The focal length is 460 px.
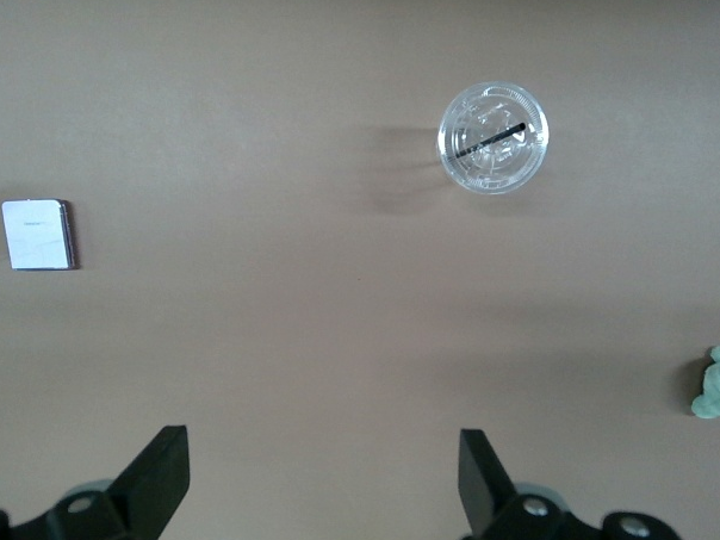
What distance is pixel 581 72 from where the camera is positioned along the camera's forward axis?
0.533m

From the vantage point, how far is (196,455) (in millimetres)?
622

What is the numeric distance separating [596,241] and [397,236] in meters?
0.245

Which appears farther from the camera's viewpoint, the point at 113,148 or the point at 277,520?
the point at 277,520

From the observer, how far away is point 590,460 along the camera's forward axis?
0.612m

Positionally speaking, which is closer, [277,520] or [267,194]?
[267,194]

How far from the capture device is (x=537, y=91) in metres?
0.538

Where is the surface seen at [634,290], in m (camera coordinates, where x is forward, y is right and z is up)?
(0.573, 0.344, -0.025)

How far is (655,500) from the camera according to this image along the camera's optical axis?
0.620 m

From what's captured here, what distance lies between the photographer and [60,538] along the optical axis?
0.313 ft

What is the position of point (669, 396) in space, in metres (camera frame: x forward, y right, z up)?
(0.595, 0.403, -0.165)

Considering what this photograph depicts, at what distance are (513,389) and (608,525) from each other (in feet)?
1.739

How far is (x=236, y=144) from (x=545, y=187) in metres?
0.375

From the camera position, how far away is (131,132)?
21.84 inches

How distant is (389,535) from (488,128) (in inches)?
21.65

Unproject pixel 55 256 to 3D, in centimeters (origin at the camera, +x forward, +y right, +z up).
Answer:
(56.3, -37.5, 1.6)

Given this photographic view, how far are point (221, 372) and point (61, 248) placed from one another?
0.814 feet

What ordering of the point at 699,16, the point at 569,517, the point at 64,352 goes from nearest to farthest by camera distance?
1. the point at 569,517
2. the point at 699,16
3. the point at 64,352

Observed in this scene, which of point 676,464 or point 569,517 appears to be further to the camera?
point 676,464

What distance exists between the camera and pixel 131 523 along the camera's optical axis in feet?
0.373

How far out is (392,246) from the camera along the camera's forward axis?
0.571 metres

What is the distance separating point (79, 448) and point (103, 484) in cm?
6.0

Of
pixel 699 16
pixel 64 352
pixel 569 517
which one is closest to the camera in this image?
pixel 569 517
